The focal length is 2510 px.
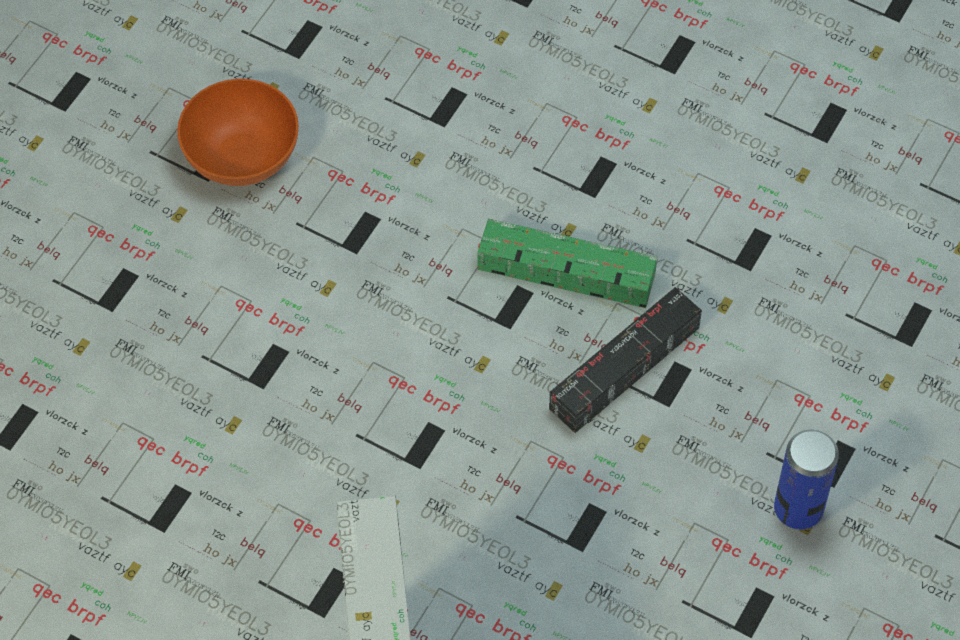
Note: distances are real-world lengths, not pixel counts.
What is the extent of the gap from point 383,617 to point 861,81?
1.015 m

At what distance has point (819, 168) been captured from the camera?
9.391ft

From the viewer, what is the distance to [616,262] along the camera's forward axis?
9.044ft

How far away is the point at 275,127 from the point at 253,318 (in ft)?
0.804

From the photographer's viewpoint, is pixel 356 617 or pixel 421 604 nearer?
pixel 356 617

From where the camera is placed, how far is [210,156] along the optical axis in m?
2.866

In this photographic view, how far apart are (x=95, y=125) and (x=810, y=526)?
3.092 ft

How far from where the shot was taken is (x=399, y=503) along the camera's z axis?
2.653m

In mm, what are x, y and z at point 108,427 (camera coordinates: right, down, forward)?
(-400, 116, 2700)

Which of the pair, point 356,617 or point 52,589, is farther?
point 52,589

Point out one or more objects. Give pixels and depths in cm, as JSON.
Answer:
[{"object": "box", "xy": [566, 263], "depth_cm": 275.6}, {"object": "bowl", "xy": [238, 131], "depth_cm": 288.5}]

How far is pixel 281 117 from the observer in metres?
2.868

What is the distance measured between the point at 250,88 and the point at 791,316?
667mm

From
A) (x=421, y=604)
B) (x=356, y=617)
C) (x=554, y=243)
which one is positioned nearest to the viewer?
(x=356, y=617)

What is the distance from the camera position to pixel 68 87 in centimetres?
292.2

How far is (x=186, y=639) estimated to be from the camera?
101.46 inches

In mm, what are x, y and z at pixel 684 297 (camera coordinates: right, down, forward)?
(222, -24, 2730)

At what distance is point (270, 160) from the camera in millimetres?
2864
